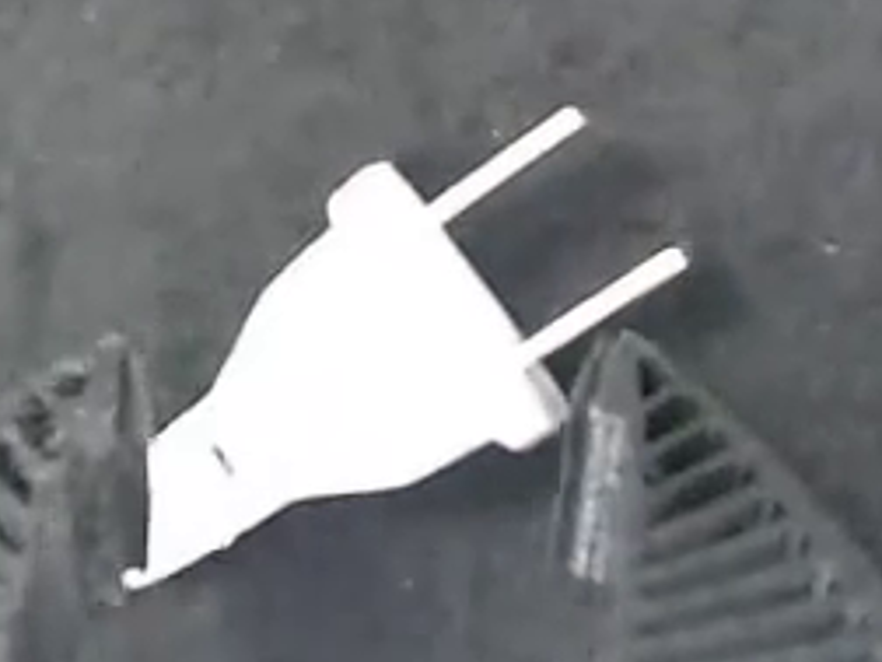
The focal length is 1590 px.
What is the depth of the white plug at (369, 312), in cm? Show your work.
Actual span ≈ 2.3 cm
Endpoints: (329, 199), (426, 473)
Span in the image = √((426 - 329)² + (473 - 199)²) = 291 px
Distance from the camera = focal length × actual span / span in the image = 1590 × 2.3 / 291 = 12.6 cm
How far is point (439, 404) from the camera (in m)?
0.12
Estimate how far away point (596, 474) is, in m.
0.11
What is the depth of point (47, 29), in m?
0.14
